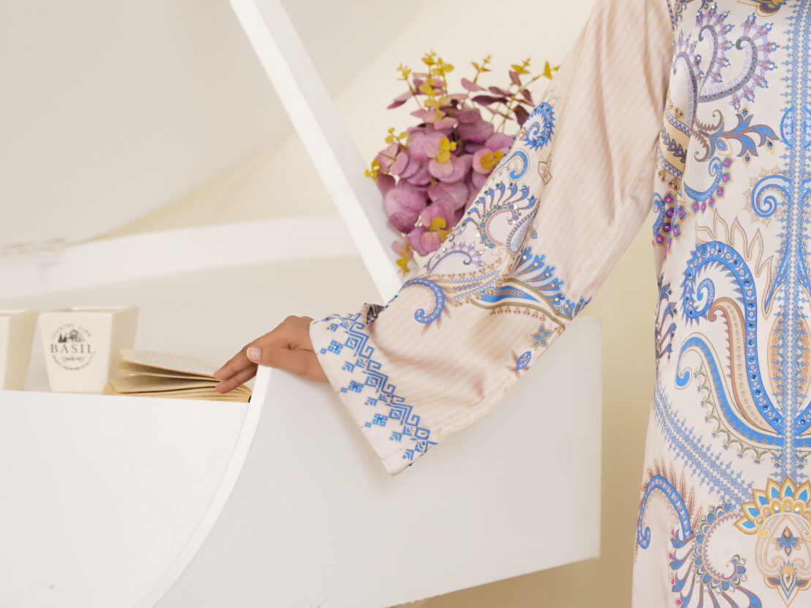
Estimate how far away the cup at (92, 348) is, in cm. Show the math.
Opposite edges: (39, 333), (136, 333)
Real size: about 8.7 cm
Size in the image = 136 - 39 = 97 px
Focal length: about 2800 px
Distance from the camera = focal length * real size / size in the image = 2800 * 8.7 / 97 = 251.1 cm
